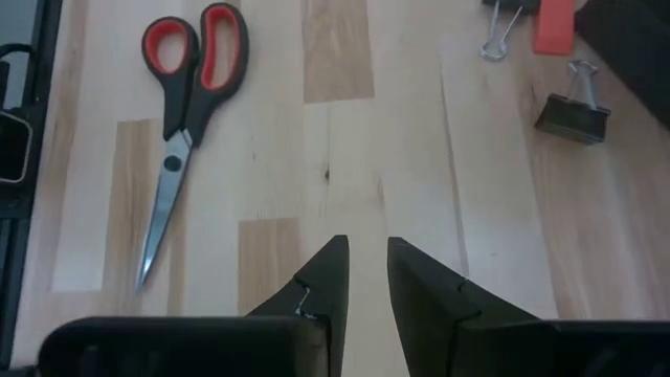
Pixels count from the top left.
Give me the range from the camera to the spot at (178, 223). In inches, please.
I'd estimate 8 inches.
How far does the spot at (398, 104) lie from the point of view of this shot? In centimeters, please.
Approximately 22 centimeters.
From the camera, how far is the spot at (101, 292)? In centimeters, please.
Roughly 21 centimeters.
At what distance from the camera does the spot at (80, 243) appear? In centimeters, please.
21 centimeters or so.
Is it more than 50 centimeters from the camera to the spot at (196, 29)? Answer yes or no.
no
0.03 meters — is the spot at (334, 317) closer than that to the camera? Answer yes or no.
no
